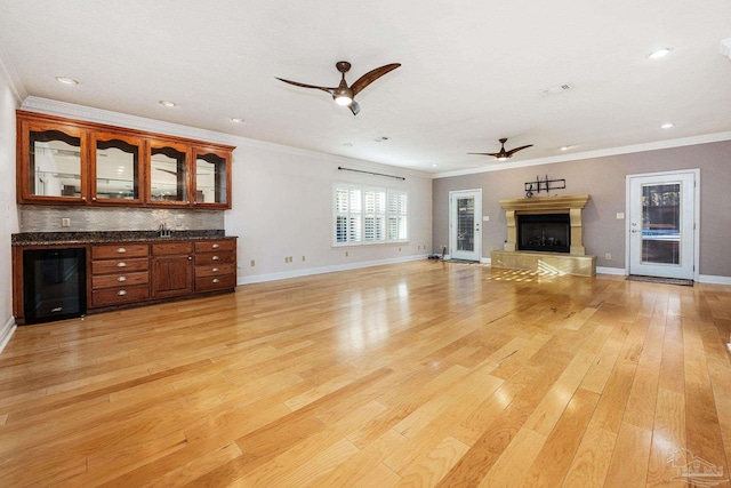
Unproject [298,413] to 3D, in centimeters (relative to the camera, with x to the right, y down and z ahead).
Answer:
(-38, 97, 182)

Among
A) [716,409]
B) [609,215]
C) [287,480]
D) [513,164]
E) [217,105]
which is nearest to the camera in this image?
[287,480]

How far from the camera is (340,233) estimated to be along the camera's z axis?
7.61m

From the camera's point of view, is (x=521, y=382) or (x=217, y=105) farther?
(x=217, y=105)

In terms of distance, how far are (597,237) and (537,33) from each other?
5.78m

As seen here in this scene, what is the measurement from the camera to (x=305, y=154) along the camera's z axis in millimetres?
6793

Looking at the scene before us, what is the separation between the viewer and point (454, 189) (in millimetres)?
9391

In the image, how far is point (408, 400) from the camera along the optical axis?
1.94m

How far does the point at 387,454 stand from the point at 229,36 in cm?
328

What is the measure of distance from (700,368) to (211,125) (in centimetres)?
633

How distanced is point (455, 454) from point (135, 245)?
447 cm

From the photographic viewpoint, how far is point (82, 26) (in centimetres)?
258

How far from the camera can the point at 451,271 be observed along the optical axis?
722 cm

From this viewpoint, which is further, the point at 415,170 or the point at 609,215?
the point at 415,170

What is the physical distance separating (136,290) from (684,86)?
7174 millimetres

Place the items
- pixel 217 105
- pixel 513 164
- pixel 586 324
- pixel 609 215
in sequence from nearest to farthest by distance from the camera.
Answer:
pixel 586 324 → pixel 217 105 → pixel 609 215 → pixel 513 164

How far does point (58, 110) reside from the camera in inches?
163

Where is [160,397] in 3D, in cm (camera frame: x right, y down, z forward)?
(-129, 96, 199)

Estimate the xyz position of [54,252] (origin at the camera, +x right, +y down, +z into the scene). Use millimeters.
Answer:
(-3562, 92, 3617)

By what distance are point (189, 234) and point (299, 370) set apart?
12.7 feet

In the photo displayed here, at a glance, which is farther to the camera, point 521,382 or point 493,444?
point 521,382

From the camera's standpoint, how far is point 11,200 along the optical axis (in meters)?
3.56

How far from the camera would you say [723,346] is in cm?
271
